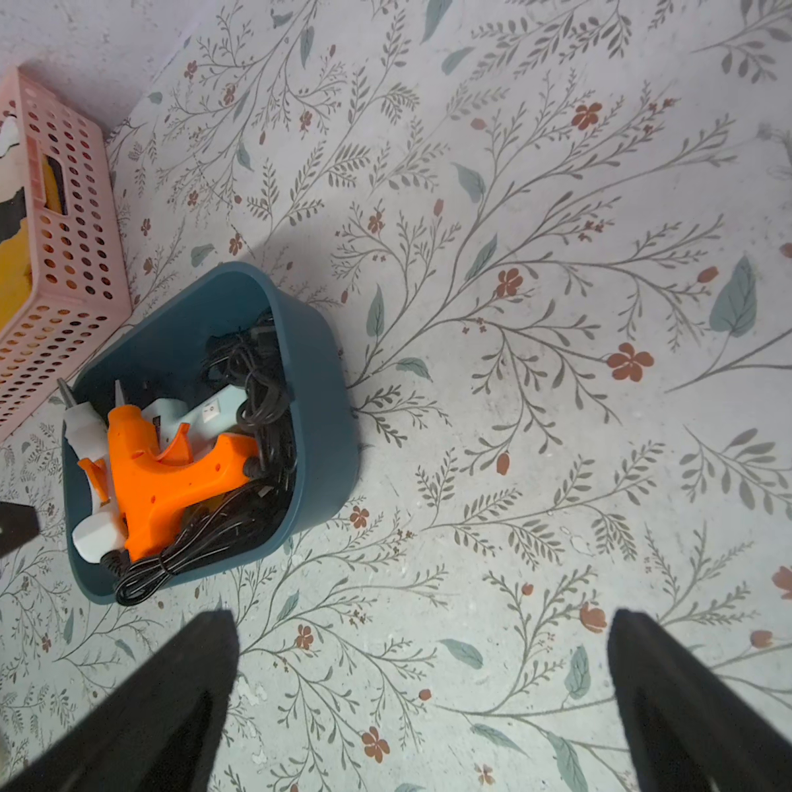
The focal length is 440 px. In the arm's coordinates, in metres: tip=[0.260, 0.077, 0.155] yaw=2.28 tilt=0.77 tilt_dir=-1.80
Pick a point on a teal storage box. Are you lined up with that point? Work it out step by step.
Teal storage box: at (160, 353)
Spot straight below the gripper: (572, 533)
Offset right in the picture ≈ -0.290 m
Offset up in the picture ≈ 0.105 m
Picture right, in the arm's axes = (cos(yaw), sin(yaw)) = (cos(2.28), sin(2.28)) = (-0.651, 0.759)
Picture up, in the arm's axes = (-sin(yaw), cos(yaw)) = (-0.759, -0.651)
Move = offset right * picture right + offset up * picture up = -0.290 * (-0.651, 0.759) + 0.105 * (-0.759, -0.651) = (0.109, -0.288) m
Goal = tip + move = (0.260, 0.077) + (0.109, -0.288) = (0.369, -0.211) m
Distance to move = sqrt(0.109^2 + (-0.288)^2) = 0.308 m
Lined up (within 0.02 m)? 0.308 >= 0.02, so no
